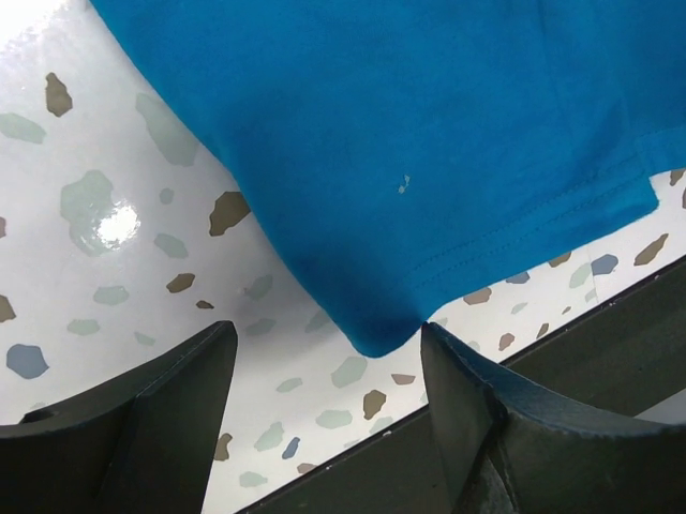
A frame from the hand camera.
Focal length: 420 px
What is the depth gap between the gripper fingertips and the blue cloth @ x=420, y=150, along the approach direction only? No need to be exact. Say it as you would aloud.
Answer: Four centimetres.
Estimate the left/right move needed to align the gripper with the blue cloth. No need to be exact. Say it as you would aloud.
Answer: Right by three centimetres.
